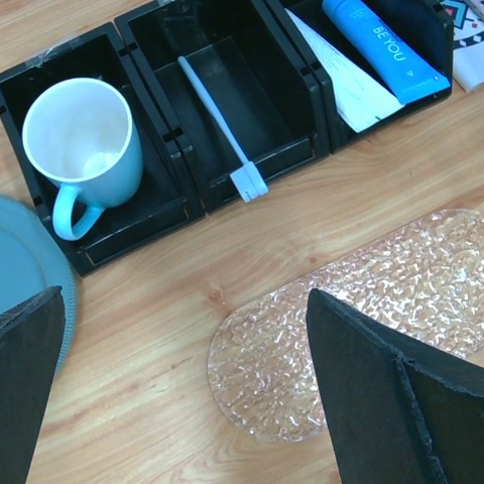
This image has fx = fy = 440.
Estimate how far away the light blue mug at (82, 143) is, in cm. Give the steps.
Actual size ≈ 10.5 cm
Edges: (60, 83), (106, 208)
Size in pixels = √((106 − 60)² + (208 − 83)²) = 133 px
Distance from the camera = focal length × actual size ÷ size in pixels = 440 × 10.5 ÷ 133 = 34.7 cm
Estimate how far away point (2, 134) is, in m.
0.445
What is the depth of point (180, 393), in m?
0.372
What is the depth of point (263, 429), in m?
0.359
